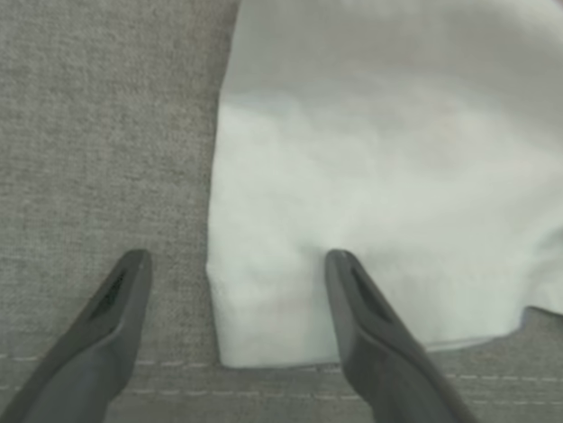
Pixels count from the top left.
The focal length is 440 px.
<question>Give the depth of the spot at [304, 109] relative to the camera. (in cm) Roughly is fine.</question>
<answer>11 cm</answer>
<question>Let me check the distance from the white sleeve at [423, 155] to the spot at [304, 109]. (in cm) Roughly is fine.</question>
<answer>3 cm</answer>
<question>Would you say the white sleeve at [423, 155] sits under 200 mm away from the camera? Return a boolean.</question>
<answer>true</answer>
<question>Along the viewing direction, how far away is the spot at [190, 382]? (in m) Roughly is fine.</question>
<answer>0.10 m</answer>
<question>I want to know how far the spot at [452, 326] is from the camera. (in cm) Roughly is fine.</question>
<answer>11 cm</answer>
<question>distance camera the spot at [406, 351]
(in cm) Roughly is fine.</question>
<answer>8 cm</answer>
